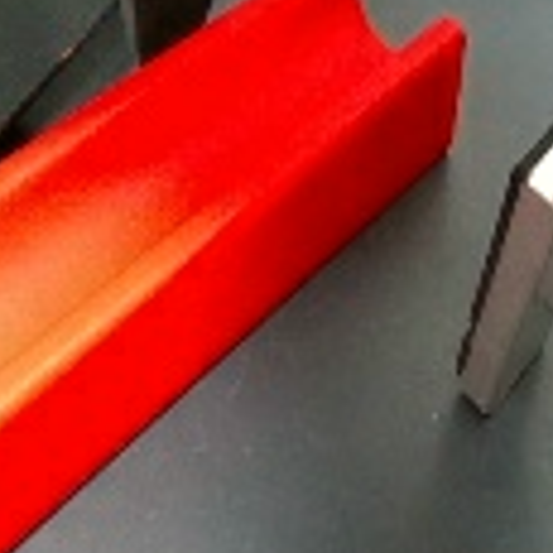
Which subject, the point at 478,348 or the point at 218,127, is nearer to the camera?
the point at 478,348

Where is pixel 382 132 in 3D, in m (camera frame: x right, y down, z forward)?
(0.020, -0.020, 0.143)

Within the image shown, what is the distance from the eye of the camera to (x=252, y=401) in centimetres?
13.1

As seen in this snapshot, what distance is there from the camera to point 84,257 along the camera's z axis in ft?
0.438

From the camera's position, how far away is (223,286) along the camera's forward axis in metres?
0.128

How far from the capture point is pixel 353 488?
0.122m

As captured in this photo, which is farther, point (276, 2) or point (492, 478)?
point (276, 2)

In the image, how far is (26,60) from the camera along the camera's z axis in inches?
6.53

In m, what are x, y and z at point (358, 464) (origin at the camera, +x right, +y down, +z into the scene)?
(0.014, 0.023, 0.124)

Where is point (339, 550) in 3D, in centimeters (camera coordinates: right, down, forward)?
(1.0, 3.2, 11.6)

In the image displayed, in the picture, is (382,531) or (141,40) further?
(141,40)

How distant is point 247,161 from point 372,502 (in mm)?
59

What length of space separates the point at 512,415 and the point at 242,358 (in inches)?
1.87

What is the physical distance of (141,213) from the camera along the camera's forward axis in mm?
141

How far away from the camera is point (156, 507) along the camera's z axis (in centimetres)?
12.0

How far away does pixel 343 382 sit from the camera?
133mm

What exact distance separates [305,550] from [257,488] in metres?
0.012

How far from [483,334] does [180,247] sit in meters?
0.048

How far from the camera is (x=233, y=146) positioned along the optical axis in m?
0.153

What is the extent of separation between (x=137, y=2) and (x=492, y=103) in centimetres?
8.1

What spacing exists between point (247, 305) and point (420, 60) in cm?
4.8
